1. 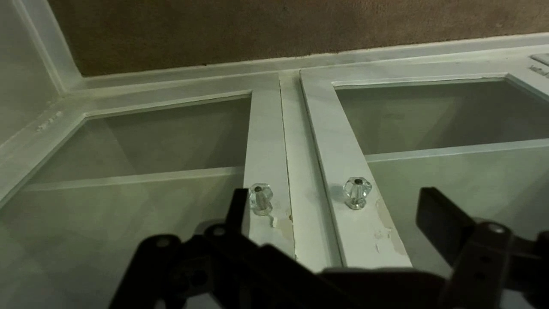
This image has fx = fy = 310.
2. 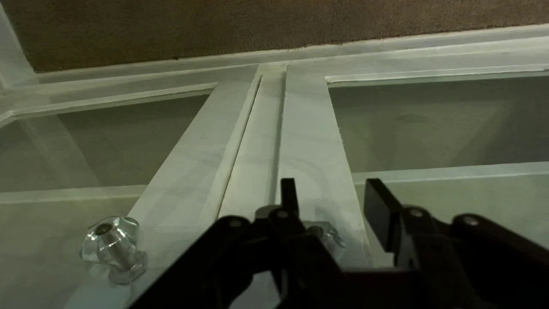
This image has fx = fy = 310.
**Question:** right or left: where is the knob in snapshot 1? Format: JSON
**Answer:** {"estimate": "right"}

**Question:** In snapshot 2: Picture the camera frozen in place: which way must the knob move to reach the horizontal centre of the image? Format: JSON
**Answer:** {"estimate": "right"}

